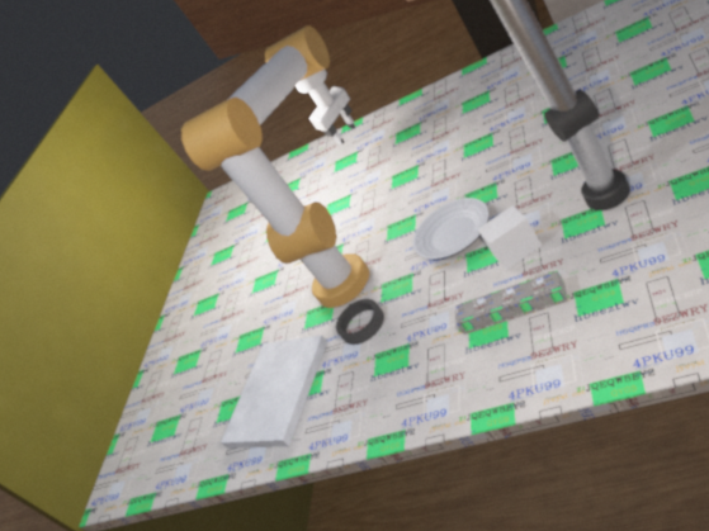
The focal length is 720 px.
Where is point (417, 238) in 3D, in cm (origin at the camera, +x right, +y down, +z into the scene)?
(13.1, -5.5, 150.5)

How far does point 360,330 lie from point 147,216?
0.903 meters

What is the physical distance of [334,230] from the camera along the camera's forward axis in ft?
4.863

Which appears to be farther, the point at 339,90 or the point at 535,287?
the point at 339,90

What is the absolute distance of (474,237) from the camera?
140.4 cm

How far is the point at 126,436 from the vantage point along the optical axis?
5.311 ft

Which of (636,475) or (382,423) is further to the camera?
(636,475)

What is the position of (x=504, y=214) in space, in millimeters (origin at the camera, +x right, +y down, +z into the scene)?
(270, -92, 1318)

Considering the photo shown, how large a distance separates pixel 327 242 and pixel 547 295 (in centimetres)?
45.5

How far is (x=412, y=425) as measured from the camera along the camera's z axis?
46.90 inches

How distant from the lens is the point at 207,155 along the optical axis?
130.3cm

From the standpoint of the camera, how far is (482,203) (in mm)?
1465

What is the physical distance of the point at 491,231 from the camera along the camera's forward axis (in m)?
1.305

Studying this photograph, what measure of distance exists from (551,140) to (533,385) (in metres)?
0.618

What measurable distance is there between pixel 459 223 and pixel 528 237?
21.2cm

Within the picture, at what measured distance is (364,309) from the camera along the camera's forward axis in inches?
57.58

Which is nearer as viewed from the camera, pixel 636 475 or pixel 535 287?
pixel 535 287
